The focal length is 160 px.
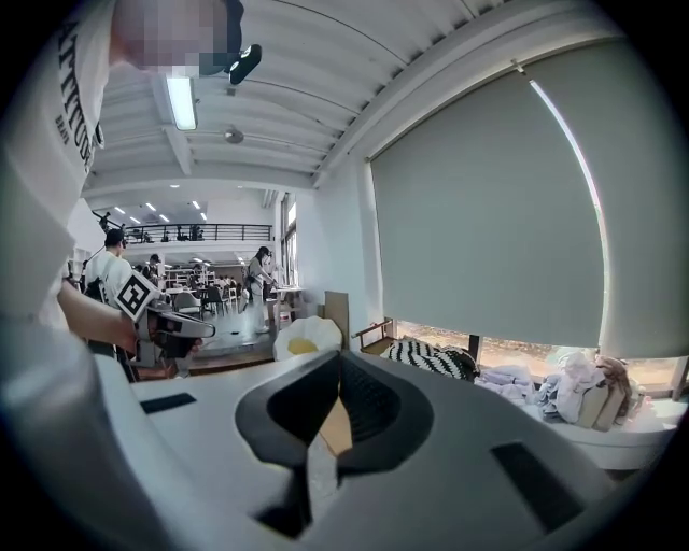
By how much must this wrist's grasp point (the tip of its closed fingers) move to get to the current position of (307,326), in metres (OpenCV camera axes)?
(-0.495, 0.726, 2.047)

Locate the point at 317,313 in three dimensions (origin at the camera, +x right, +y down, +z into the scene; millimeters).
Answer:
(-444, 723, 2644)

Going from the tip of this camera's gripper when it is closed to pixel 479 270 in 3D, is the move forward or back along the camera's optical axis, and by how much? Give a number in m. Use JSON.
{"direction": "forward", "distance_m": 0.759}

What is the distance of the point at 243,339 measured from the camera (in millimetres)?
2270

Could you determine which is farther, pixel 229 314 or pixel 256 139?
pixel 229 314

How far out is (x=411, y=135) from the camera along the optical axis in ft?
3.89

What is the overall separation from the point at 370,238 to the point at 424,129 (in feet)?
3.81

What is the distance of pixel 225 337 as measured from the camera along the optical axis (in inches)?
90.13

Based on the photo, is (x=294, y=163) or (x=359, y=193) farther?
(x=294, y=163)

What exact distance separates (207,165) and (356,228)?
235.8 cm

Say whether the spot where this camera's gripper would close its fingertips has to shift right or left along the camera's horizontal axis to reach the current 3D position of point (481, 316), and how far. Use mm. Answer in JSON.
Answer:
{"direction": "right", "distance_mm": 906}

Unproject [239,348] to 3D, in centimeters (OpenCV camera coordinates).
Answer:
(-150.4, 112.4, 198.0)

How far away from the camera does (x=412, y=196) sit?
1.28 meters

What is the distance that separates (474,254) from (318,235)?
215.0 centimetres

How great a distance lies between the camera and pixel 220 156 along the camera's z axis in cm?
163.0

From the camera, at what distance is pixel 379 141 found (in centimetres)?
145.0

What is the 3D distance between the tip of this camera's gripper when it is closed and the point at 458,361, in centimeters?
91.9

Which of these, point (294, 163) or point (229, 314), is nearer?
point (294, 163)

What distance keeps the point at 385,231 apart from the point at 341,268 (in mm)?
694

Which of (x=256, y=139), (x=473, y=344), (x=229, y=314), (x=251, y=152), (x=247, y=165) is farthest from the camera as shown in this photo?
(x=229, y=314)

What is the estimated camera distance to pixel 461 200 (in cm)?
93.0

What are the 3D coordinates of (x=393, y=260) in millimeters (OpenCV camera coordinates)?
(483, -93, 1530)

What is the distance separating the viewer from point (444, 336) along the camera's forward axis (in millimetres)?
1307

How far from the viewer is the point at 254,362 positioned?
1.75m

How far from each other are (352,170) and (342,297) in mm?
1522

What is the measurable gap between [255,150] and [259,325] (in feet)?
9.07

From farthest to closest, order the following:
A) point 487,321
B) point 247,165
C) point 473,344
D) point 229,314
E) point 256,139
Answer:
point 229,314
point 247,165
point 256,139
point 473,344
point 487,321
